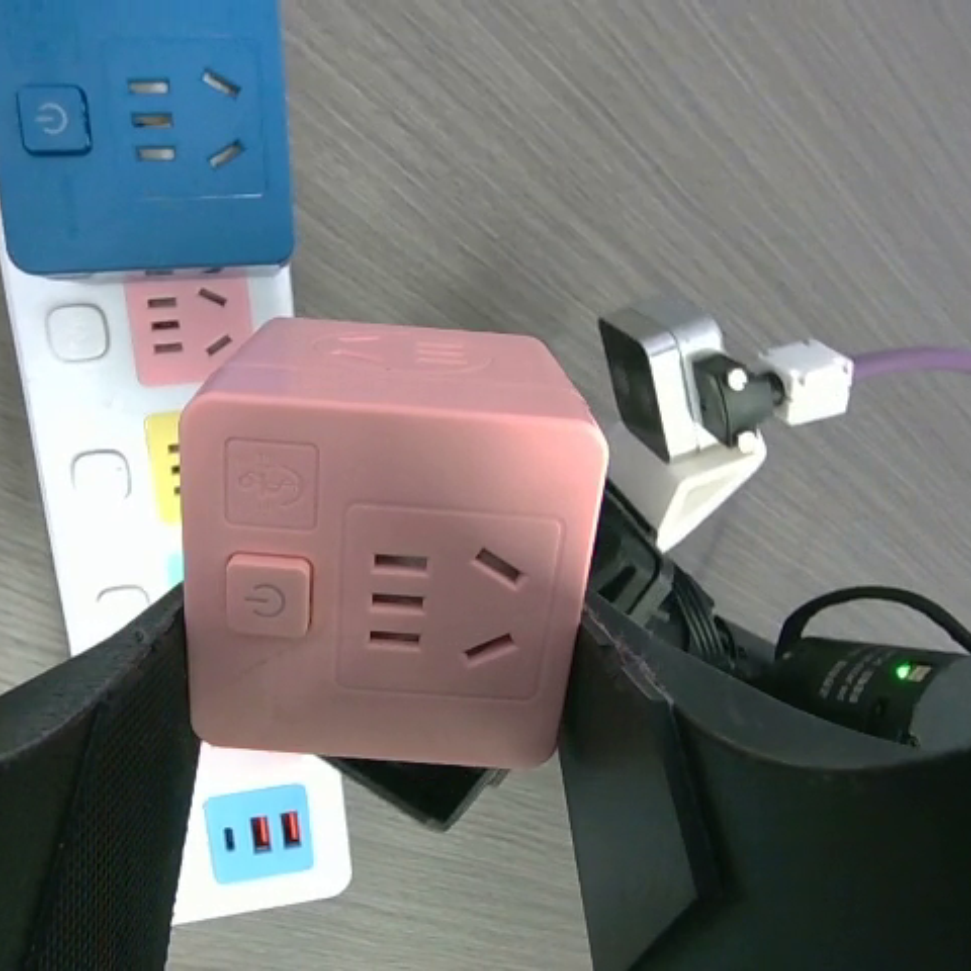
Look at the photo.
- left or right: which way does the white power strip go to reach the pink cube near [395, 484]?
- right
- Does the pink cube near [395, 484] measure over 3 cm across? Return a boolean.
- true
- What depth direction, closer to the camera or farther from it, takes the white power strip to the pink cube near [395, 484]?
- closer
